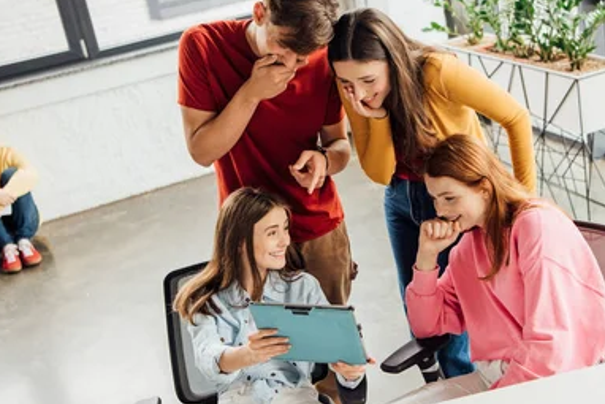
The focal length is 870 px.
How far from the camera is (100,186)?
18.6ft

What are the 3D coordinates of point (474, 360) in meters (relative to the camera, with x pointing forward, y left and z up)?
(2.12, -0.43, -0.39)

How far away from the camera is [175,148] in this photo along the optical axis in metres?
5.76

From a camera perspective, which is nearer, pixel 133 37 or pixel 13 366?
pixel 13 366

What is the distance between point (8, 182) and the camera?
500 centimetres

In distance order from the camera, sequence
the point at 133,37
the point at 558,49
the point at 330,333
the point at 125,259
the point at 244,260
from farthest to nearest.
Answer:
the point at 133,37
the point at 125,259
the point at 558,49
the point at 244,260
the point at 330,333

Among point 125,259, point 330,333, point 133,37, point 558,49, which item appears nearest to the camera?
point 330,333

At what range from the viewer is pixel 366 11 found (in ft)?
6.77

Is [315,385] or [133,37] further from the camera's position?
[133,37]

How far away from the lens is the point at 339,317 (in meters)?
1.82

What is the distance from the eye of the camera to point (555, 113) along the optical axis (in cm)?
356

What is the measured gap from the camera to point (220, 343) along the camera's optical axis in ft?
7.15

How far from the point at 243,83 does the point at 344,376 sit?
30.6 inches

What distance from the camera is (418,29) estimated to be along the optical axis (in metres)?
5.49

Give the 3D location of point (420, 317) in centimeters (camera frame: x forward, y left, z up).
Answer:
(219, -30, -29)

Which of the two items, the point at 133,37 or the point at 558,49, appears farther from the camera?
the point at 133,37

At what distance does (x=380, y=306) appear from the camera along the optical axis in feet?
12.1

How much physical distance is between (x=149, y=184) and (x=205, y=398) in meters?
3.68

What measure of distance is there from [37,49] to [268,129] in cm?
364

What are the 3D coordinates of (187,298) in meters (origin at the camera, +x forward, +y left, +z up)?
(2.21, 0.29, -0.24)

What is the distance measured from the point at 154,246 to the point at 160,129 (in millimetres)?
1120

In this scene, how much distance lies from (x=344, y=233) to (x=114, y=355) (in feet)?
5.42

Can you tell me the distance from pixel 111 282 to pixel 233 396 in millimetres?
2439
